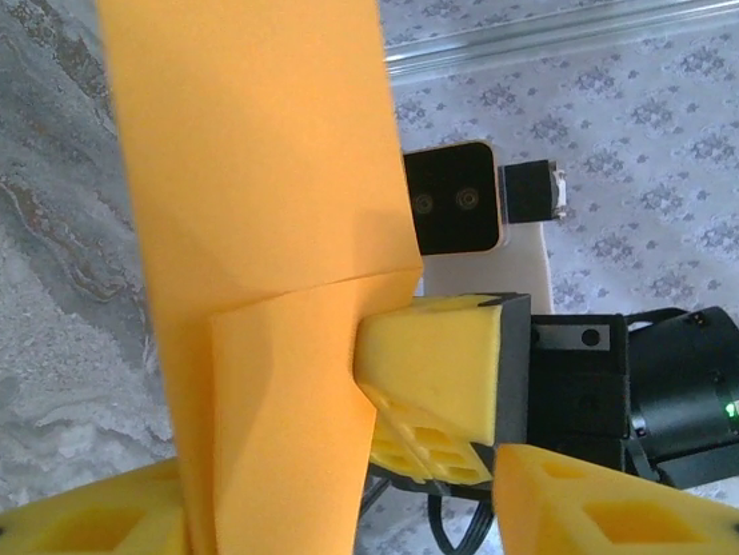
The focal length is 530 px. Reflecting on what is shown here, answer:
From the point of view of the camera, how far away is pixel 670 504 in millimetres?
68

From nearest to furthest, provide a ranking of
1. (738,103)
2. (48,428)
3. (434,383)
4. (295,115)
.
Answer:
(295,115), (434,383), (48,428), (738,103)

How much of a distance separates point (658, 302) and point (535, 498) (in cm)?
67.9

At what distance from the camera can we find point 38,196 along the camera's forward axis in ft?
0.83

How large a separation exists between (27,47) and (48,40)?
0.053ft

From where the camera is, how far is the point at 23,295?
0.24 metres

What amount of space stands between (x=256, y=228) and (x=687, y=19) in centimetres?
79.6

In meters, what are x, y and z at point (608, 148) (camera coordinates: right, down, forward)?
(0.317, -0.171, 0.698)

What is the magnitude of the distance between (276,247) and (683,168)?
0.72 meters

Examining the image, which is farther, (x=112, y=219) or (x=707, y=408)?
(x=112, y=219)

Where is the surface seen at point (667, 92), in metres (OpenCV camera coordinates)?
(0.387, -0.240, 0.684)

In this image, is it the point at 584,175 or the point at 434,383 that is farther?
the point at 584,175

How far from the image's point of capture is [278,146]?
0.10 metres

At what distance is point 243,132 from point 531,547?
78 mm

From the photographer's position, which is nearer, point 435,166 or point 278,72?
point 278,72

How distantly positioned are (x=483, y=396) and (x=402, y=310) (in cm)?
2.9

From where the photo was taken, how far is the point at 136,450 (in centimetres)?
30.6

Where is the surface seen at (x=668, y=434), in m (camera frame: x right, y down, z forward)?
(0.126, 0.066, 0.222)

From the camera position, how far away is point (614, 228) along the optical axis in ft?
2.25

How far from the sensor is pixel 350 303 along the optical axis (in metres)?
0.12

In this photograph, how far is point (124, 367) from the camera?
11.93 inches

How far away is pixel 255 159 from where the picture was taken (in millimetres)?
89

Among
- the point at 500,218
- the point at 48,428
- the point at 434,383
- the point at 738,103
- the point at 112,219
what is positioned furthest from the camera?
the point at 738,103
